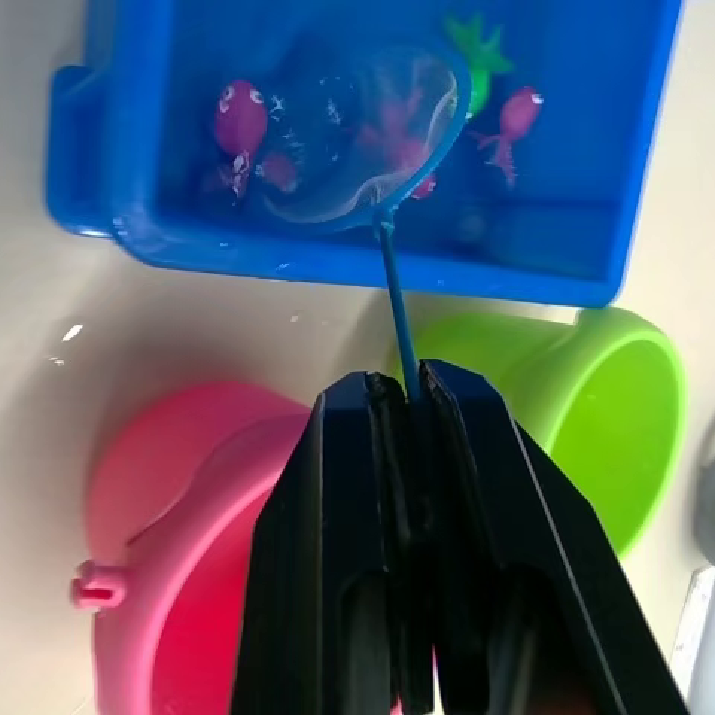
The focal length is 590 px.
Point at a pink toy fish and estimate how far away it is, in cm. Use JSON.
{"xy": [240, 112], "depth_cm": 17.7}
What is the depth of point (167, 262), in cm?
12.9
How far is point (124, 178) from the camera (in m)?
0.12
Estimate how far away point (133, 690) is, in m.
0.13
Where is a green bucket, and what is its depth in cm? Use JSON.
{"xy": [563, 380], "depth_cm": 20.4}
